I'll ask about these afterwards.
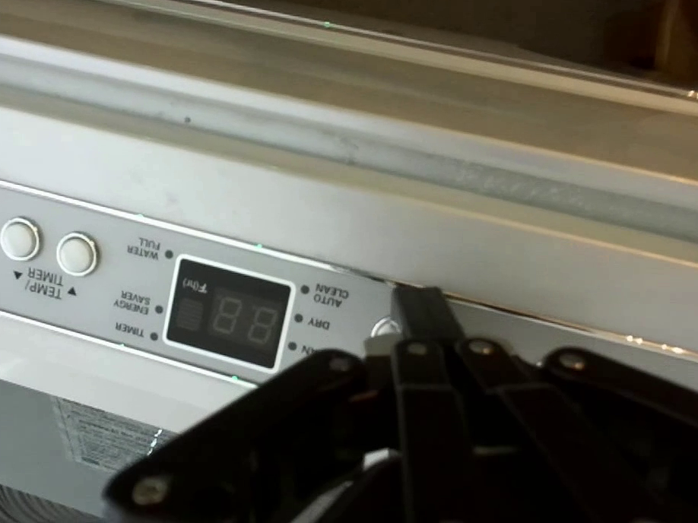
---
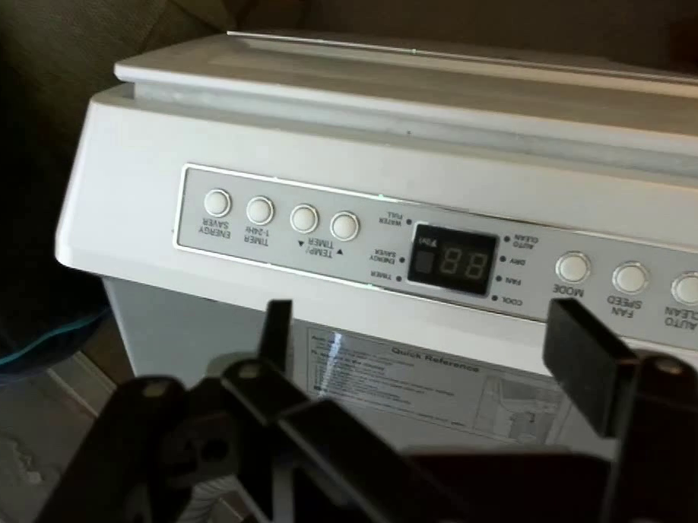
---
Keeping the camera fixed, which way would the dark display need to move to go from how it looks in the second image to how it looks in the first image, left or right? left
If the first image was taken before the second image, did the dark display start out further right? no
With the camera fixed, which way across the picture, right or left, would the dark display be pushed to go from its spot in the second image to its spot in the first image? left
